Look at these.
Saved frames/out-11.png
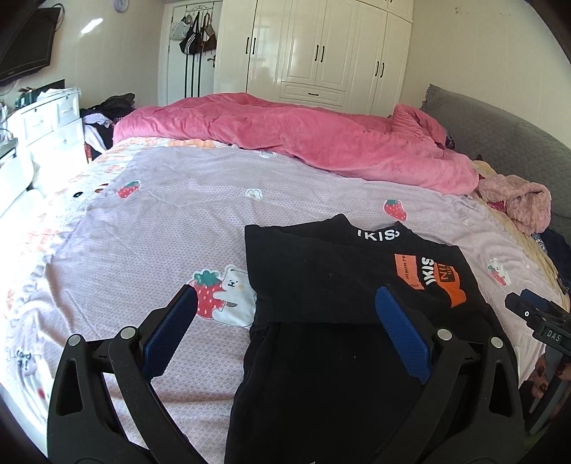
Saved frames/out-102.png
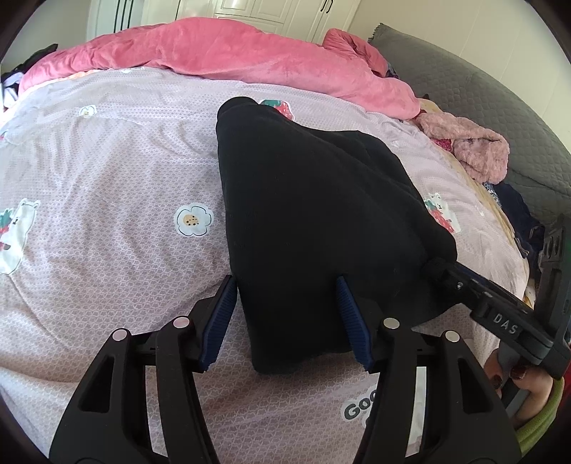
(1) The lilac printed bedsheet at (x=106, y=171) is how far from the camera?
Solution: In this image, the depth of the lilac printed bedsheet at (x=106, y=171) is roughly 16.2 cm.
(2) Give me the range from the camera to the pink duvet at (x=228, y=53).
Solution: The scene depth at the pink duvet at (x=228, y=53) is 33.4 cm.
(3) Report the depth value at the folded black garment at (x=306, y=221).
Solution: In this image, the depth of the folded black garment at (x=306, y=221) is roughly 12.8 cm.
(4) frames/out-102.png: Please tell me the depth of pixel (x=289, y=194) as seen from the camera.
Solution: The depth of pixel (x=289, y=194) is 13.4 cm.
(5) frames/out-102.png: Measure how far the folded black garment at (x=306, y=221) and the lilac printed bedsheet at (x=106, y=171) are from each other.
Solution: The estimated distance from the lilac printed bedsheet at (x=106, y=171) to the folded black garment at (x=306, y=221) is 20.2 cm.
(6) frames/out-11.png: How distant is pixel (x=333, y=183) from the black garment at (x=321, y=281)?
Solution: Measured point to point, the black garment at (x=321, y=281) and pixel (x=333, y=183) are 31.3 cm apart.
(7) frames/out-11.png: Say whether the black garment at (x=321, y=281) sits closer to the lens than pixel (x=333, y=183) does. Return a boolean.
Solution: true
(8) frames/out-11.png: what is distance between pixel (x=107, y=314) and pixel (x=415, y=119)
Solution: Pixel (x=107, y=314) and pixel (x=415, y=119) sit about 152.0 cm from each other.
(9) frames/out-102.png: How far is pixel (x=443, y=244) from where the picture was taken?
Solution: Relative to the camera, pixel (x=443, y=244) sits at a depth of 15.0 cm.
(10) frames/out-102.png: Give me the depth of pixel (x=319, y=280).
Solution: In camera coordinates, pixel (x=319, y=280) has a depth of 11.6 cm.
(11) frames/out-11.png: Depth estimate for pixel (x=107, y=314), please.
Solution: The picture puts pixel (x=107, y=314) at a depth of 18.1 cm.
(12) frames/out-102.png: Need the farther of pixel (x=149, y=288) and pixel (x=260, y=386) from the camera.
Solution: Between pixel (x=149, y=288) and pixel (x=260, y=386), the one lying at greater depth is pixel (x=149, y=288).
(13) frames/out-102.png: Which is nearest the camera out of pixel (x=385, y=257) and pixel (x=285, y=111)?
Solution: Pixel (x=385, y=257) and pixel (x=285, y=111) differ in depth, and the closer of them is pixel (x=385, y=257).
